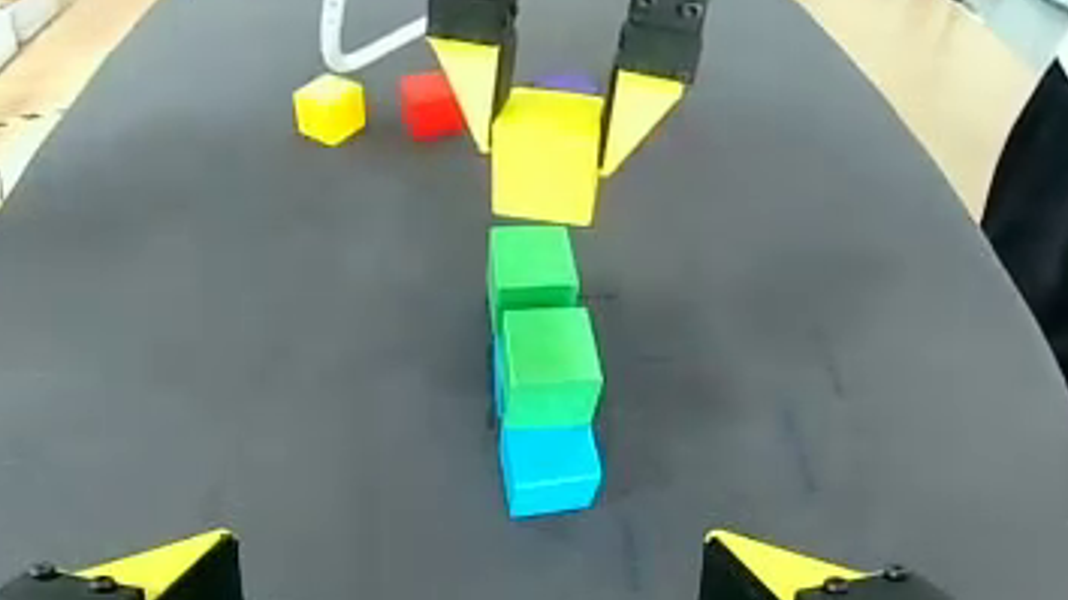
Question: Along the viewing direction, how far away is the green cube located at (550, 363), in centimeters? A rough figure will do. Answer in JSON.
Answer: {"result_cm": 20}

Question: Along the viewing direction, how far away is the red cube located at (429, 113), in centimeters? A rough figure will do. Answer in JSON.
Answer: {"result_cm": 36}

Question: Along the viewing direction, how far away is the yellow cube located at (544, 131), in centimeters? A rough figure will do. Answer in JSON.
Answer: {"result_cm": 18}

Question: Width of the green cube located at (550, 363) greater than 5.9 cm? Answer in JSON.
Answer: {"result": false}

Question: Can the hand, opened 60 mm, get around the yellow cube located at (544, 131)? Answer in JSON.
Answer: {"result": true}

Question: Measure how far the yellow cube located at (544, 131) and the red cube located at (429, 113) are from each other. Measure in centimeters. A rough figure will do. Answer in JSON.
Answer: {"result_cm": 20}

